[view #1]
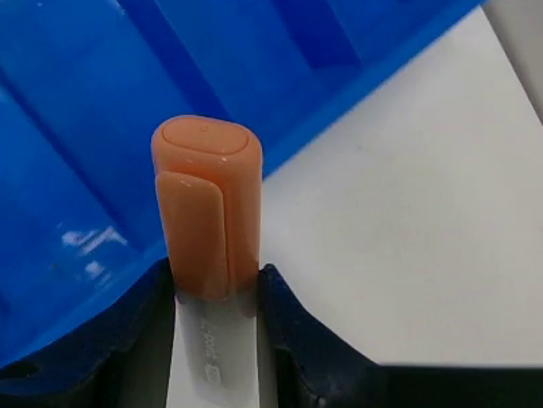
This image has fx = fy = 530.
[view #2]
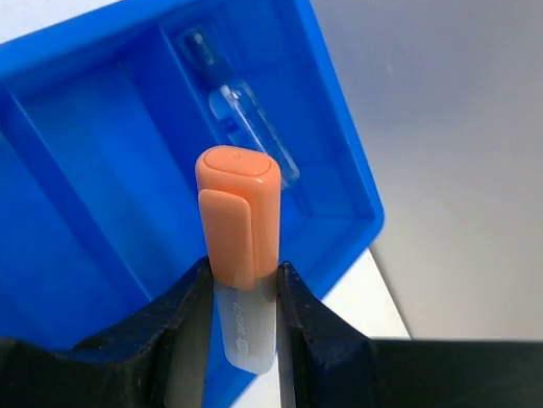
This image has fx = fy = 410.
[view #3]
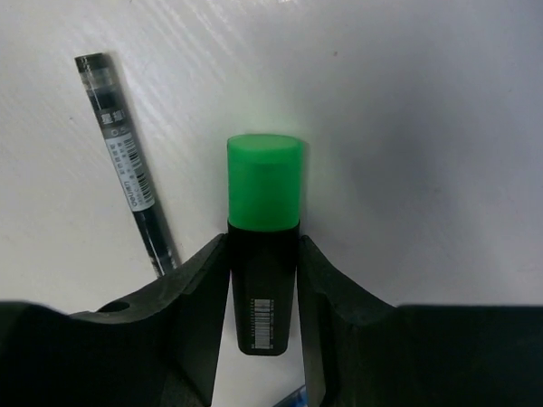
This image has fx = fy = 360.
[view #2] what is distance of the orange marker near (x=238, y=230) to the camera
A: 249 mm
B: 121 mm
B
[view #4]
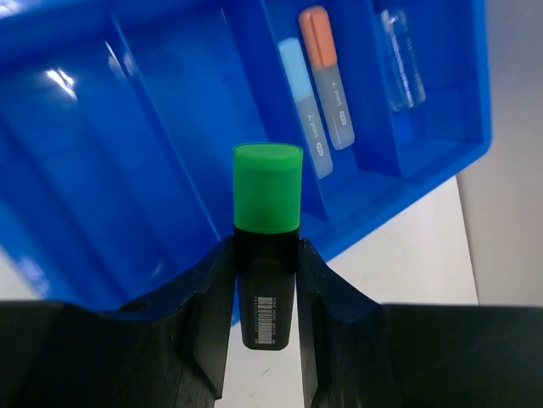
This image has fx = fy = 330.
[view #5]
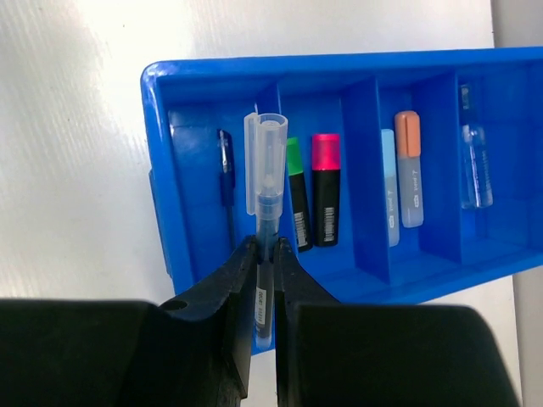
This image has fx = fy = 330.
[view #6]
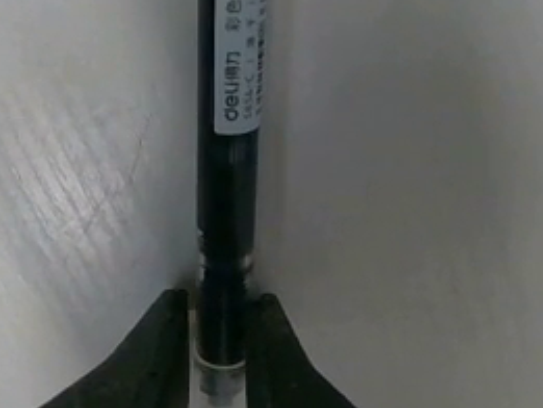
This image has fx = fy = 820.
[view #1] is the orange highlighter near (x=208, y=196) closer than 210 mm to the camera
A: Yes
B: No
A
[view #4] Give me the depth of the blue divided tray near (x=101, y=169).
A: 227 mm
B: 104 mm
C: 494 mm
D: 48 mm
A
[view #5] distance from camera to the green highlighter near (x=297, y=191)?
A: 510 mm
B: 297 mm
B
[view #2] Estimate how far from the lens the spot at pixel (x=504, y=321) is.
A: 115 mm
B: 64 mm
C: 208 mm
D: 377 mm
D
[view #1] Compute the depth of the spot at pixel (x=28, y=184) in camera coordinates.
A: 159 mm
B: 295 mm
B
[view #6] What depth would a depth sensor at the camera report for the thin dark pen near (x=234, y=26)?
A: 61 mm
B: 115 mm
B
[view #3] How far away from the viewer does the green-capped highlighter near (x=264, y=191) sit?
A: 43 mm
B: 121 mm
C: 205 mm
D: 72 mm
B
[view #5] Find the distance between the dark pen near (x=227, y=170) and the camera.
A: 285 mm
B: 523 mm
A
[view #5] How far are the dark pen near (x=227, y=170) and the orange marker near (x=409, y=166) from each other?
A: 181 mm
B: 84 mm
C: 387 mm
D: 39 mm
A
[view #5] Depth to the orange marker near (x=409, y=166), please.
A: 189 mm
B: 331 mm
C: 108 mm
B
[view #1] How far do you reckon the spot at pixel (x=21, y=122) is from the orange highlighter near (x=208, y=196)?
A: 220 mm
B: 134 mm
A
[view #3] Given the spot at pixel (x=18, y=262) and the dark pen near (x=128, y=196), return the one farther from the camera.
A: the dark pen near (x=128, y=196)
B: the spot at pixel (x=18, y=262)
B
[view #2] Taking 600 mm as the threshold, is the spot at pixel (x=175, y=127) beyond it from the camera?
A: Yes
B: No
B
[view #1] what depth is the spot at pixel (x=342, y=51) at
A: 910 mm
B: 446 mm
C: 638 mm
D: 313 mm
D
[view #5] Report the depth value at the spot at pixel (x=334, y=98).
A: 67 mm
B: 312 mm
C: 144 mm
B
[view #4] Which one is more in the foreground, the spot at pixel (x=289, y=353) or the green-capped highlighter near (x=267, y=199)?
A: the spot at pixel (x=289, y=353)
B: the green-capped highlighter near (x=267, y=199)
B
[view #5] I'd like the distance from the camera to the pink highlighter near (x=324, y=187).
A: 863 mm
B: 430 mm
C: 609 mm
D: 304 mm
D
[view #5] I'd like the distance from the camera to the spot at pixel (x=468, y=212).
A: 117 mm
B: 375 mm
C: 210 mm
B
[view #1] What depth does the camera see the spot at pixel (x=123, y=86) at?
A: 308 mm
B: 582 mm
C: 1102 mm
A
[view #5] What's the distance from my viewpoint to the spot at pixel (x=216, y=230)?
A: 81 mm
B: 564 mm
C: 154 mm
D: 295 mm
D
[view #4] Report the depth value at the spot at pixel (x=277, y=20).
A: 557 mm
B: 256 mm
B
